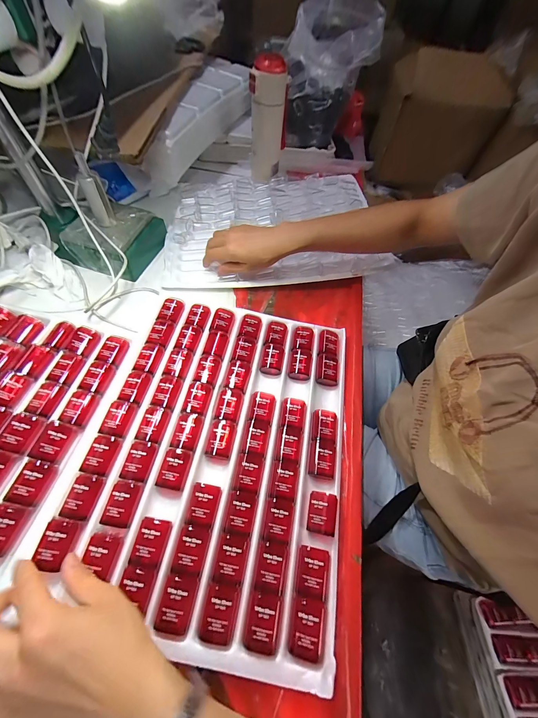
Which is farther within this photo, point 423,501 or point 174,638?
point 423,501

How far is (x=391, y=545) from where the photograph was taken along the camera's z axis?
38.2 cm

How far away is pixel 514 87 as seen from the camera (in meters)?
1.064

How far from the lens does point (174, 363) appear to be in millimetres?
370

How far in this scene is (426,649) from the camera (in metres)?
0.566

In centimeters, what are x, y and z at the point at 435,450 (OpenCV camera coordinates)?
(19.5, 10.7, 31.8)

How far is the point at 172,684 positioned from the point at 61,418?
26.8cm

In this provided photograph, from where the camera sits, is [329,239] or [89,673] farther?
[329,239]

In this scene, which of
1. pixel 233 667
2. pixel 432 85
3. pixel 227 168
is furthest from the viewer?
pixel 432 85

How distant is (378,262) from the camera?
0.485 metres

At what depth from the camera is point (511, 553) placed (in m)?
0.204

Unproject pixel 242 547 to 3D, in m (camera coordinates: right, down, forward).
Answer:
(-0.027, 0.189, 0.273)

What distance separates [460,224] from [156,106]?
616 mm

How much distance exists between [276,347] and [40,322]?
0.343 meters

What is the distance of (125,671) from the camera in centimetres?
17.7

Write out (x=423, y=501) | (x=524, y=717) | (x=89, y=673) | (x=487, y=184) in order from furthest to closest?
(x=524, y=717), (x=423, y=501), (x=487, y=184), (x=89, y=673)

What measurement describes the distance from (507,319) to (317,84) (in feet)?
2.273

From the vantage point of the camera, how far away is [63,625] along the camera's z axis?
0.594 ft

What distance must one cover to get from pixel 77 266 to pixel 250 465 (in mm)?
450

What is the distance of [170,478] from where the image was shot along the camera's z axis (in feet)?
0.972

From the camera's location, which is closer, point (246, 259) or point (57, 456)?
point (57, 456)

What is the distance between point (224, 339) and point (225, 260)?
13.1 cm

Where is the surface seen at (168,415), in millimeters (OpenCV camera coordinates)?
(-126, 71, 339)
